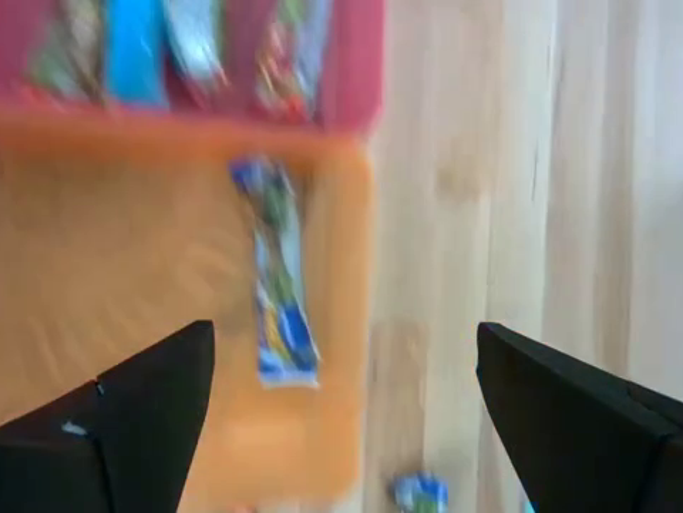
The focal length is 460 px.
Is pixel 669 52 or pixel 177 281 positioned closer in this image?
pixel 177 281

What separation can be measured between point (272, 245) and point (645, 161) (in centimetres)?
32.1

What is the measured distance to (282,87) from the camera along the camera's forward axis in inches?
11.29

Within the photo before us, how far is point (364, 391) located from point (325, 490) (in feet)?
0.244

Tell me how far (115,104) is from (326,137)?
0.126 m

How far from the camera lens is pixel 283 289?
285 mm

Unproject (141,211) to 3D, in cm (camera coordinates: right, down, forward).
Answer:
(-12.0, -2.7, 26.8)

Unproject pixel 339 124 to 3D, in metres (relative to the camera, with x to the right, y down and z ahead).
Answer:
(-0.002, -0.085, 0.301)

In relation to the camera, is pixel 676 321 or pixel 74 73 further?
pixel 676 321

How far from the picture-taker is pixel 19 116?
244 millimetres

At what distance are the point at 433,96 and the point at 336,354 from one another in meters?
0.202

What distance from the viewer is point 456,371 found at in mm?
350

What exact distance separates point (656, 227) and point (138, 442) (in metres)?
0.442

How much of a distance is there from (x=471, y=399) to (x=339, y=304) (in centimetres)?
13.0

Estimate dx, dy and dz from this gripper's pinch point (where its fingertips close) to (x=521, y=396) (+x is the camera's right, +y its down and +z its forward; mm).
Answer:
(33, 6, -21)

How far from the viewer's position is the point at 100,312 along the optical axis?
263mm

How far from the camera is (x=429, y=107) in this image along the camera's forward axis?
34.9 centimetres

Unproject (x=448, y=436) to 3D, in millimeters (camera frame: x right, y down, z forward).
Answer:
(79, 134, 348)

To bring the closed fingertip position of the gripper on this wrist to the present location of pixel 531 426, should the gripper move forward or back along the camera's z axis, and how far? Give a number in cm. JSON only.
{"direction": "back", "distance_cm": 2.3}

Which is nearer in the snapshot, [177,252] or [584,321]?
[177,252]

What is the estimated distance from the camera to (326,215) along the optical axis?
1.035 ft

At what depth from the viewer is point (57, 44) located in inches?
9.89

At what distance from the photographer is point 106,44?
0.833 ft

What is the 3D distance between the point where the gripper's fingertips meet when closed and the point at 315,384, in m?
0.213

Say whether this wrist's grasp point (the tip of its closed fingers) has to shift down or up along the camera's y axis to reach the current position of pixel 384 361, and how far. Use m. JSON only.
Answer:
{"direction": "down", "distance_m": 0.056}
